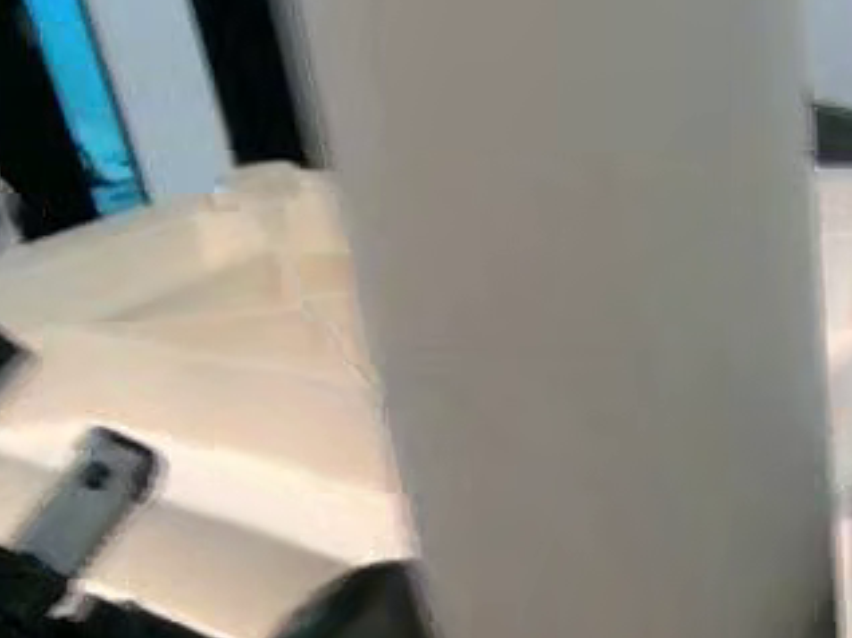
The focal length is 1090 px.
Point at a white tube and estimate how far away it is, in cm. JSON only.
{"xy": [547, 1], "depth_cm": 6.2}
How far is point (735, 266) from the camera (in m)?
0.070
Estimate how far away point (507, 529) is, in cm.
7.6
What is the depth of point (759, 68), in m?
0.068
